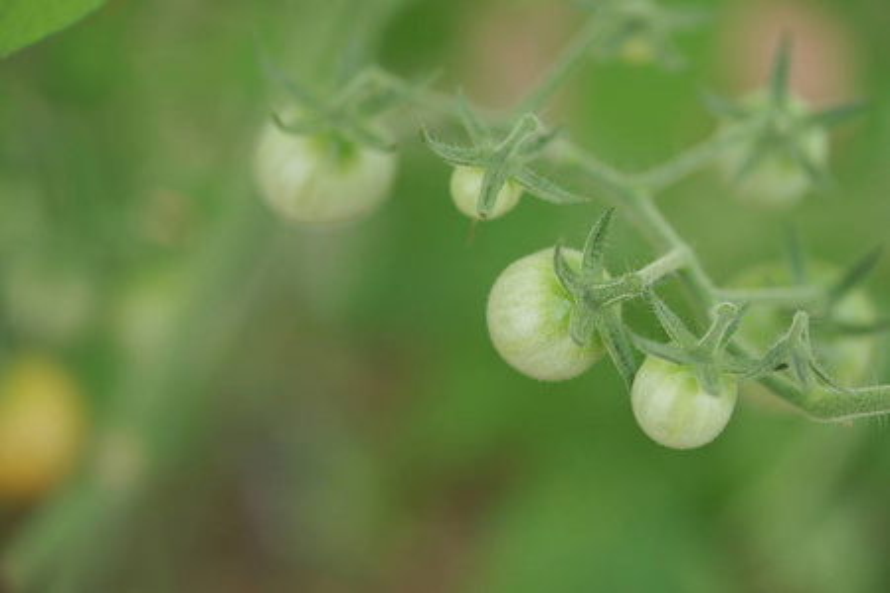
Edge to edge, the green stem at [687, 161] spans 0.2 cm.
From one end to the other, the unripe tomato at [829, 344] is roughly 1.8 cm.
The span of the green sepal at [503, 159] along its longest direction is 1.6 cm.
